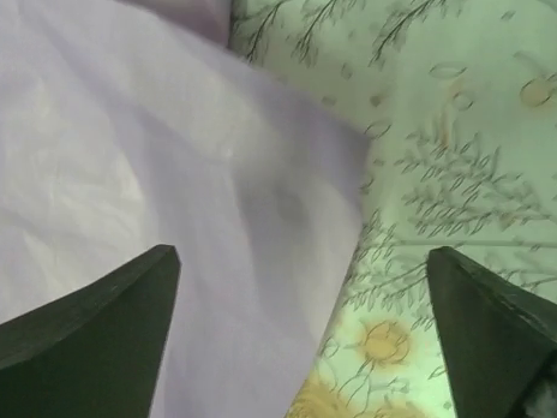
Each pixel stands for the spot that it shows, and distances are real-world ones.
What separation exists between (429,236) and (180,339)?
0.425ft

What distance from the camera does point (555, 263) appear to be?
164 millimetres

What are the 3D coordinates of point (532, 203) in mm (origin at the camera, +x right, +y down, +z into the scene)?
(82, -2, 164)

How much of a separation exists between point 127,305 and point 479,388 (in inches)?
2.95

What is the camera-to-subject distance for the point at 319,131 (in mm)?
193

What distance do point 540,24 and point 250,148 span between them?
10.8 centimetres

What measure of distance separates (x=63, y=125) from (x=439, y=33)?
159mm

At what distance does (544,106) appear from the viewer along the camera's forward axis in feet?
0.513

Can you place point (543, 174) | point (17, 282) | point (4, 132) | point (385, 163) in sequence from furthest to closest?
point (17, 282), point (4, 132), point (385, 163), point (543, 174)

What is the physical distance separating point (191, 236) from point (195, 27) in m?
0.085

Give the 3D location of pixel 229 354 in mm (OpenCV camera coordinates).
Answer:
(-22, 66, 238)

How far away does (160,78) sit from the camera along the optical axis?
203 millimetres

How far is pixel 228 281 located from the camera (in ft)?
0.741

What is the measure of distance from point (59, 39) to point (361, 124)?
0.416 feet

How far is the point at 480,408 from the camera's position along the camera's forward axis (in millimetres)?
105

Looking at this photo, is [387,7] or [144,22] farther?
[144,22]

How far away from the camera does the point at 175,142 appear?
0.692 feet

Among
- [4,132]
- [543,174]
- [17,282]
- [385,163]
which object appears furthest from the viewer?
[17,282]

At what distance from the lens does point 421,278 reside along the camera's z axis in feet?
0.618

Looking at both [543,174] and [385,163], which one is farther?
[385,163]

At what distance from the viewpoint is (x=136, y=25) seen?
0.647 feet

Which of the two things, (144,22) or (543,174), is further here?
(144,22)

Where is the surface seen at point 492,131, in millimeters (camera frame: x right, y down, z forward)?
(70, -25, 165)
